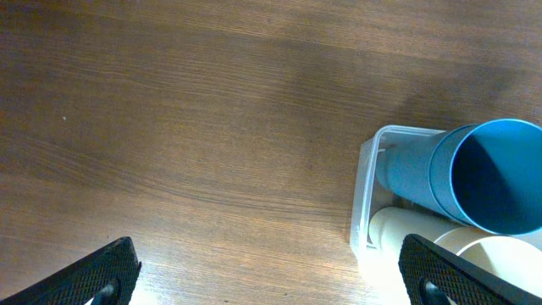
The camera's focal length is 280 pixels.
lateral correction for the blue cup seen at (466, 170) ... Right.
remaining stroke from the fingertips to the blue cup seen at (466, 170) ... 189 millimeters.
